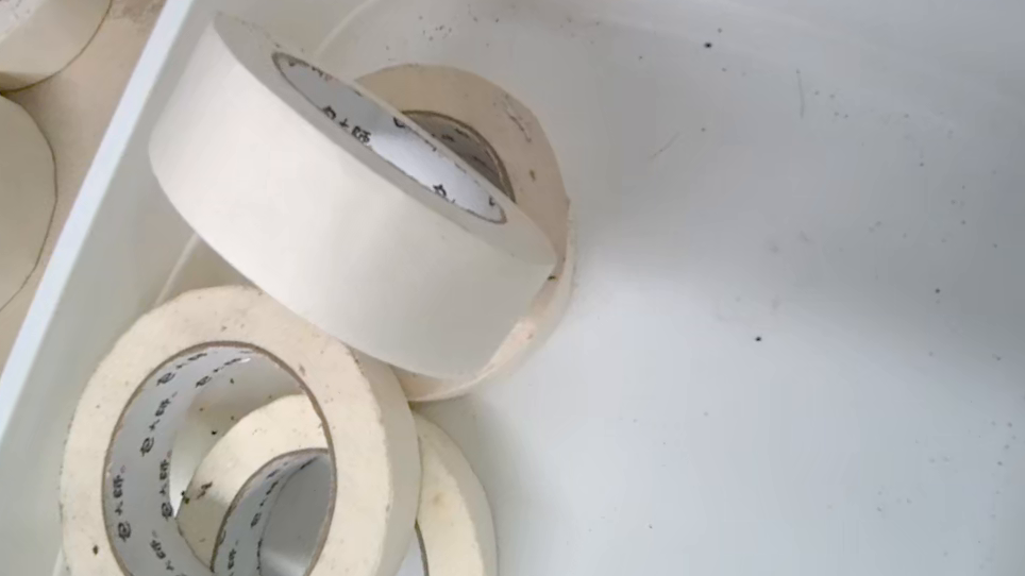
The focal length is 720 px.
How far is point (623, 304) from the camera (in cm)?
27.5
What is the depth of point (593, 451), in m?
0.269
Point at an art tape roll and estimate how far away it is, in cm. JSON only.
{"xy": [329, 200], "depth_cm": 16.1}
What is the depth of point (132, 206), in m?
0.249
